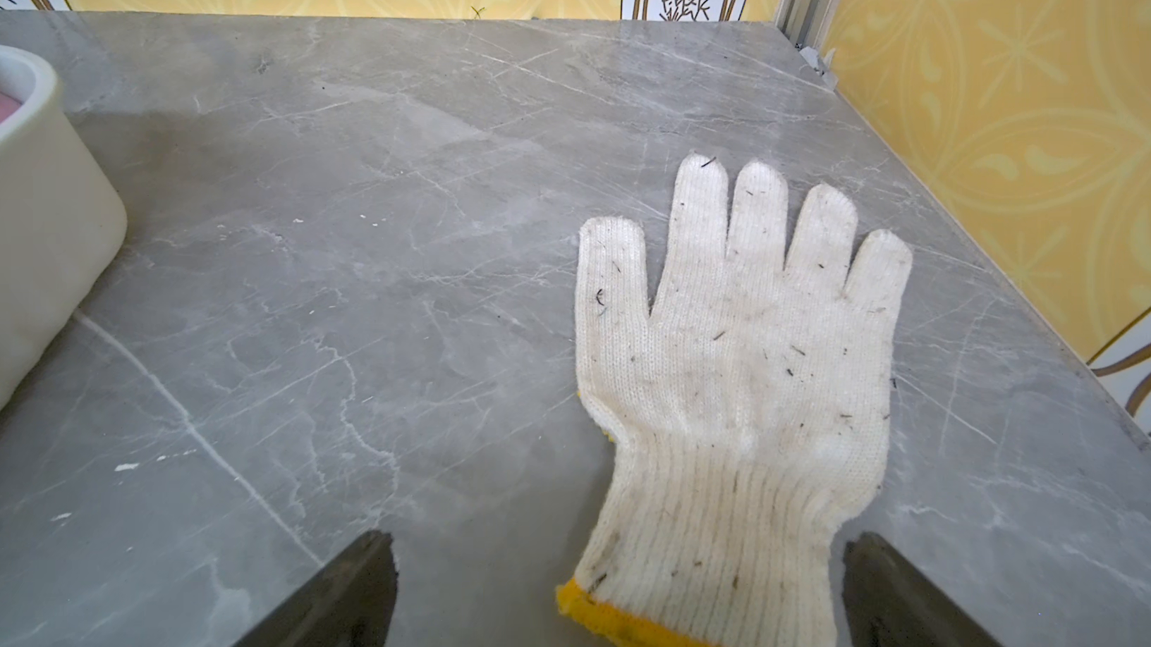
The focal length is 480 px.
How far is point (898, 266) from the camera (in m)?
0.24
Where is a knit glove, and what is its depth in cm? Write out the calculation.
Location: (739, 375)
Opposite edges: (588, 411), (888, 448)
Size in pixels = sqrt((888 - 588)^2 + (448 - 411)^2) = 302 px
Physical size ≈ 11.2 cm
Depth = focal length * physical size / size in pixels = 480 * 11.2 / 302 = 17.8 cm
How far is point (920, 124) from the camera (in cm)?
36.5
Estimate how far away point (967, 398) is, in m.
0.20
